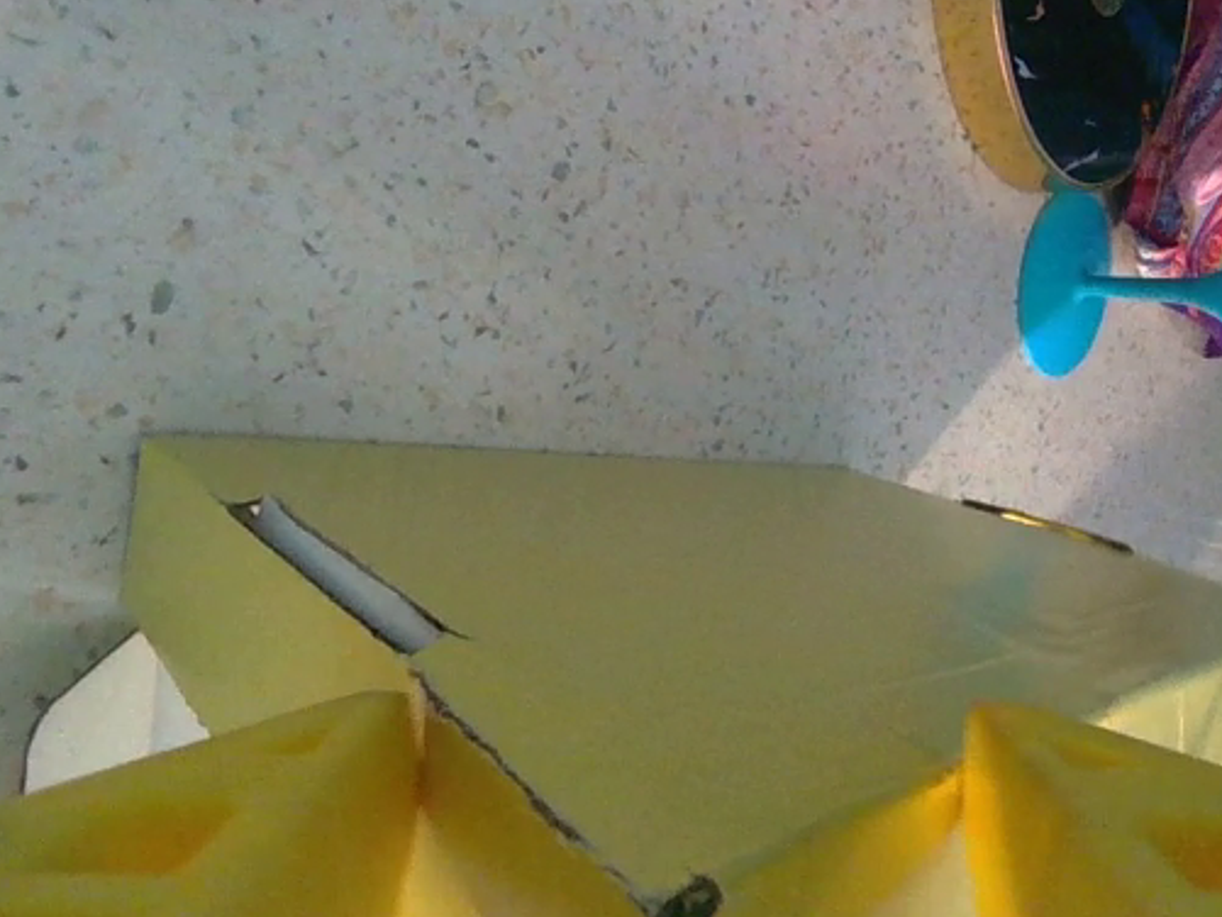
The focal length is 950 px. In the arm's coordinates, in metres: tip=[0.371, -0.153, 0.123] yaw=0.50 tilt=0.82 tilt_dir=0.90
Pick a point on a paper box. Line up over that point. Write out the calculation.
Paper box: at (698, 679)
Going straight down, the gripper lands at: (685, 752)
Error right in the image ≈ 0.012 m
Error up in the image ≈ 0.000 m
Image right, in the arm's axes = (cos(yaw), sin(yaw)) = (cos(0.50), sin(0.50)) = (0.878, 0.479)
Image up, in the arm's axes = (-sin(yaw), cos(yaw)) = (-0.479, 0.878)
Move = error right · image right + error up · image up = 0.012 · (0.878, 0.479) + 0.000 · (-0.479, 0.878) = (0.011, 0.006) m
New position = tip + move = (0.371, -0.153) + (0.011, 0.006) = (0.382, -0.147) m
Length of the move = √(0.011² + 0.006²) = 0.013 m
Lined up to begin with (within 0.02 m)? 0.013 < 0.02, so yes
